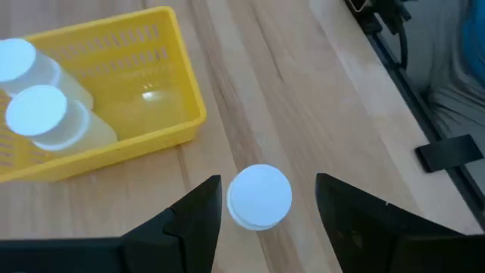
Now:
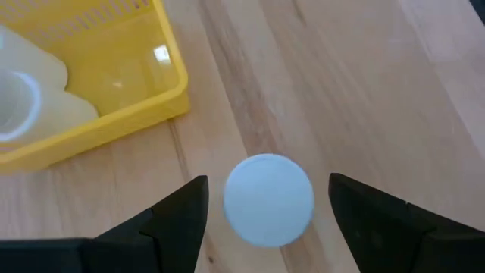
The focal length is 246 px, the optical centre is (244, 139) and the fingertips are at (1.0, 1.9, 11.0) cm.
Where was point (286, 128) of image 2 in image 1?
[268, 156]
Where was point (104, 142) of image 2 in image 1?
[121, 160]
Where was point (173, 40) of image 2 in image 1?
[195, 83]
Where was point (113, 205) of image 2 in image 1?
[122, 214]
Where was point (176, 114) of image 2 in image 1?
[184, 141]
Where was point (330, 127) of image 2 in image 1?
[301, 157]
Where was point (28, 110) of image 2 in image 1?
[78, 128]
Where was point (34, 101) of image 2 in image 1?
[84, 122]
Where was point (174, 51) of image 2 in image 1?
[196, 91]
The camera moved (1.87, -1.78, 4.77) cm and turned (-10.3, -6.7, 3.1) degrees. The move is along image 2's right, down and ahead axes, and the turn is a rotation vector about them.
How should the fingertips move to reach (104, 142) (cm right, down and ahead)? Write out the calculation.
Same point in image 1: (121, 160)
Lens distortion: small
Without the rotation = (121, 160) rotated by (10.3, 6.7, -3.1) degrees = (155, 121)
Shift in x = 155 - 104 = 51 px
Pixels from centre = 155 - 244 = -89 px
Depth = (focal length * move right - pixels from centre * move ahead) / shift = (246 * 1.87 - (-89) * 4.77) / 51 = (460.02 - (-424.53)) / 51 = 884.55 / 51 = 17.3 cm
Right of the camera = (x - centre x) * depth / focal length = (104 - 244) * 17.3 / 246 = -9.8 cm
Down from the camera = (y - centre y) * depth / focal length = (142 - 139) * 17.3 / 246 = 0.2 cm
Offset = (right, down, depth) - fingertips = (-9.8, 0.2, 17.3) - (1.0, 1.9, 11.0) = (-10.8, -1.7, 6.3) cm
Would closing now pinch that exact spot? no
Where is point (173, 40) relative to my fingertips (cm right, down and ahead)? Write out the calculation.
Same point in image 1: (195, 83)
Lens distortion: small
Without the rotation = (195, 83) rotated by (10.3, 6.7, -3.1) degrees = (218, 38)
Shift in x = 218 - 173 = 45 px
Pixels from centre = 218 - 244 = -26 px
Depth = (focal length * move right - pixels from centre * move ahead) / shift = (246 * 1.87 - (-26) * 4.77) / 45 = (460.02 - (-124.02)) / 45 = 584.04 / 45 = 13.0 cm
Right of the camera = (x - centre x) * depth / focal length = (173 - 244) * 13.0 / 246 = -3.8 cm
Down from the camera = (y - centre y) * depth / focal length = (40 - 139) * 13.0 / 246 = -5.2 cm
Offset = (right, down, depth) - fingertips = (-3.8, -5.2, 13.0) - (1.0, 1.9, 11.0) = (-4.8, -7.1, 2.0) cm
Would closing now pinch that exact spot? no
